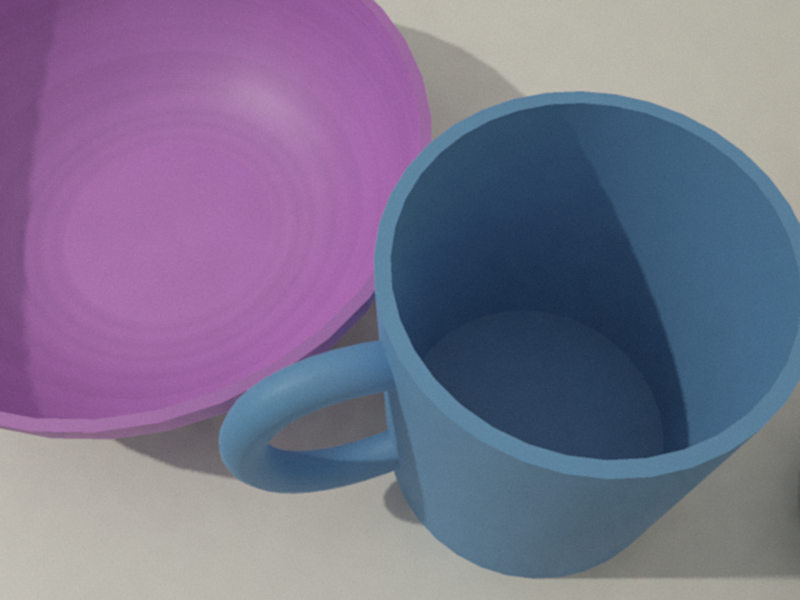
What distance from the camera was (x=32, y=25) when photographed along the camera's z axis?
10.48 inches

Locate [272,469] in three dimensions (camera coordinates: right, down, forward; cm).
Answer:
(-2.8, 3.7, 18.5)

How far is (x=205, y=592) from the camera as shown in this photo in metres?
0.22

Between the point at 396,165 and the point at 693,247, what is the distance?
0.09 meters

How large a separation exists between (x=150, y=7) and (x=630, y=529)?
0.21m

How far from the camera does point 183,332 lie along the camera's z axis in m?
0.25

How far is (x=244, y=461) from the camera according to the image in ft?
0.56

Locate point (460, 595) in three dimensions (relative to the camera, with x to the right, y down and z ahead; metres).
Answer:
(0.015, 0.075, 0.217)

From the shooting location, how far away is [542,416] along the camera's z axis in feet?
0.77

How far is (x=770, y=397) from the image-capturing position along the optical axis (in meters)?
0.14

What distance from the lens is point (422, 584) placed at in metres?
0.22

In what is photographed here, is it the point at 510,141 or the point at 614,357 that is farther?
the point at 614,357

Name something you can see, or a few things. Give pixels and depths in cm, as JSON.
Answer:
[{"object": "mug", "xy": [554, 333], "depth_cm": 24.5}]

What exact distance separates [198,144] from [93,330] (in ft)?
0.23

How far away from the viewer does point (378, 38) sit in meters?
0.24

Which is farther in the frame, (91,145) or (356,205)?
(91,145)

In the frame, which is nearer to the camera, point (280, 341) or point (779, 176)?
point (280, 341)

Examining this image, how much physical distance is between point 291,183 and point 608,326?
10.7 centimetres
